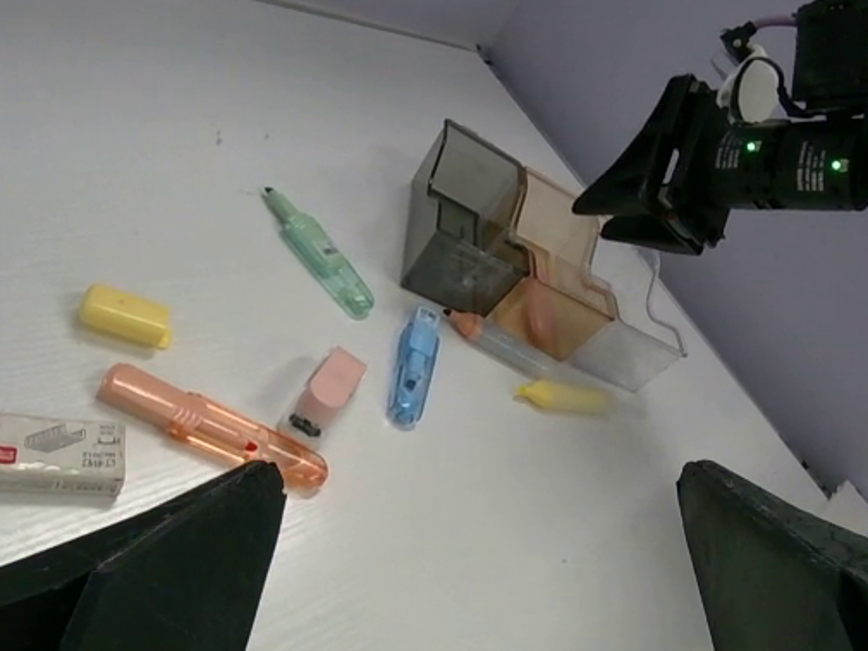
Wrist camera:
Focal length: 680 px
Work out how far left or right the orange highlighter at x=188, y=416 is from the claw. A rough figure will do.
15 cm left
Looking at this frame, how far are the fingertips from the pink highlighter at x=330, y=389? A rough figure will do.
about 23 cm
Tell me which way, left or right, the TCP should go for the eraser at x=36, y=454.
left
